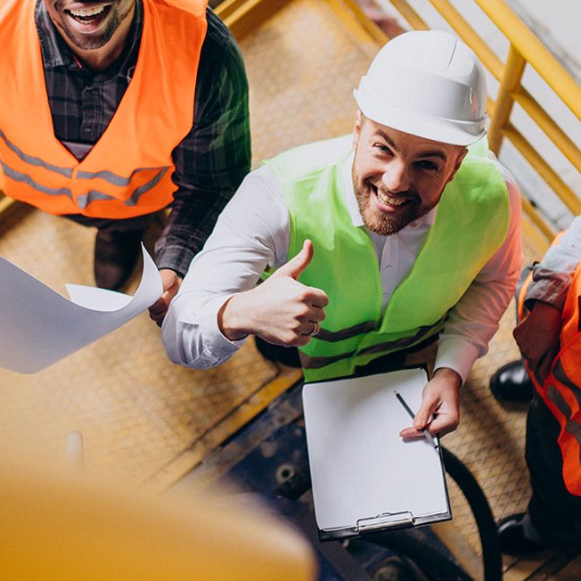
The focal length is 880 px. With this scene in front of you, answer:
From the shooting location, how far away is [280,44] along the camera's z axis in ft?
9.96

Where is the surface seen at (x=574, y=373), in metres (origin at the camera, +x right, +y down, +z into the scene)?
(0.64, 0.19, 2.00)

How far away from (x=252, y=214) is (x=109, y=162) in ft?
1.43

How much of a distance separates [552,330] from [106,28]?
1.22 m

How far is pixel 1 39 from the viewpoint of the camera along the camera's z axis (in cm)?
192

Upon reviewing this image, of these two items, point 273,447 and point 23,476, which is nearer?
point 23,476

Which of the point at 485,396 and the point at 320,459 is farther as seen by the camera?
the point at 485,396

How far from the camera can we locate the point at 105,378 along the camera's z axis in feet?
8.67

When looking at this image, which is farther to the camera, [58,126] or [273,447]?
[273,447]

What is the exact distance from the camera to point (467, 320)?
209 centimetres

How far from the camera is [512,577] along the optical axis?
243 centimetres

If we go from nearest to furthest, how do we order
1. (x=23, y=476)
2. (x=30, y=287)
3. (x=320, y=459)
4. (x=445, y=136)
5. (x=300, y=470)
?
1. (x=23, y=476)
2. (x=30, y=287)
3. (x=445, y=136)
4. (x=320, y=459)
5. (x=300, y=470)

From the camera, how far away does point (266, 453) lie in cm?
249

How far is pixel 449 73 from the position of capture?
62.8 inches

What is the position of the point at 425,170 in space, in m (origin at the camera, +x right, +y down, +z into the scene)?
(0.26, -0.23, 1.70)

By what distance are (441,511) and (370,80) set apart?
90 centimetres

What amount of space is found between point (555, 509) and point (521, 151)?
1044 mm

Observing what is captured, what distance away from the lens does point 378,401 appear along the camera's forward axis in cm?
200

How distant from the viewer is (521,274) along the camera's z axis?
2.57 metres

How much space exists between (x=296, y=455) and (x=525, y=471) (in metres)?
0.67

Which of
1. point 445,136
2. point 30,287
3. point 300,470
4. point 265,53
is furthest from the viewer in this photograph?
point 265,53

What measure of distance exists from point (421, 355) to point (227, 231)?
2.44 ft

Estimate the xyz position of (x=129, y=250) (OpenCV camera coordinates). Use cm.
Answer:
(-49, -12, 269)
